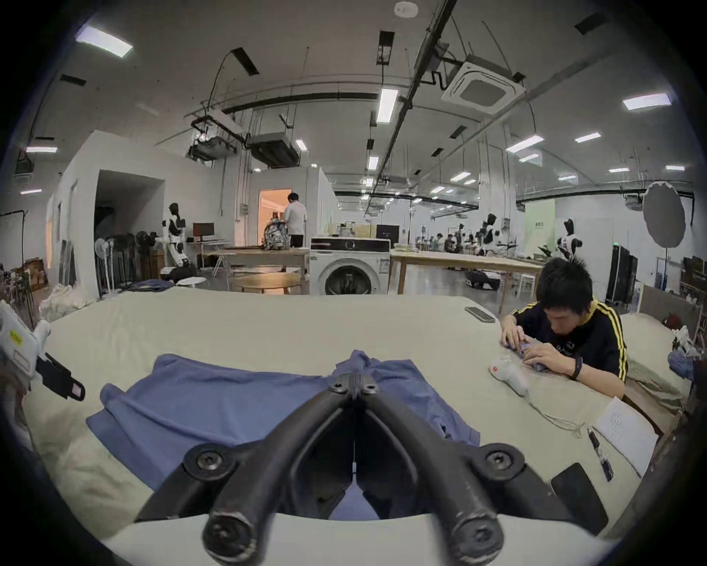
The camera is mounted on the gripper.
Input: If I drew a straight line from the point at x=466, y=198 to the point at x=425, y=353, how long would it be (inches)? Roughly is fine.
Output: About 357 inches
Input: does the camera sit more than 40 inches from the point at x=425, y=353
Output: No
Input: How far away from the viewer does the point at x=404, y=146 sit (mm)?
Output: About 7267 millimetres
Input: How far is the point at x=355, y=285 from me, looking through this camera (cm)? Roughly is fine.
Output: About 162 centimetres
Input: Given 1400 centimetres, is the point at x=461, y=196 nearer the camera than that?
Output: Yes
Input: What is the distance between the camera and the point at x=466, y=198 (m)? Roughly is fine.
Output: About 7.43 metres
